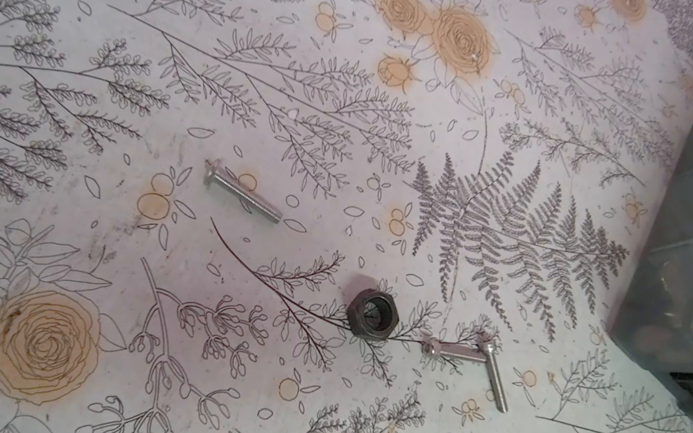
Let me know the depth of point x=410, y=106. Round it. Approx. 10 inches.
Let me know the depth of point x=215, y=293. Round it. Approx. 7 inches.
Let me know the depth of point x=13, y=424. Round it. Approx. 5 inches.
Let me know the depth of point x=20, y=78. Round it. Approx. 7 inches.
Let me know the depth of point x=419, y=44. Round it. Approx. 10 inches.
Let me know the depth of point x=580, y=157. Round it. Approx. 11 inches.
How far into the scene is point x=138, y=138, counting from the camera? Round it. Approx. 7 inches.
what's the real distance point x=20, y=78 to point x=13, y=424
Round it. Approx. 5 inches.
